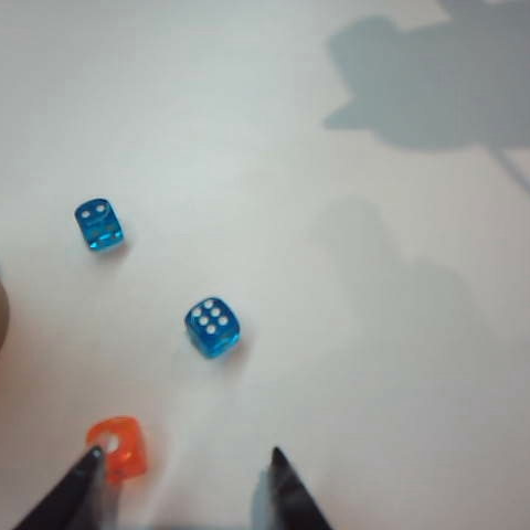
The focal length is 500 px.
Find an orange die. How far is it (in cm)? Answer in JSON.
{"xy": [119, 447], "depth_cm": 11.5}
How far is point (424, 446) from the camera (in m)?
0.123
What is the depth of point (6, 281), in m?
0.159
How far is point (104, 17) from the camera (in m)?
0.244
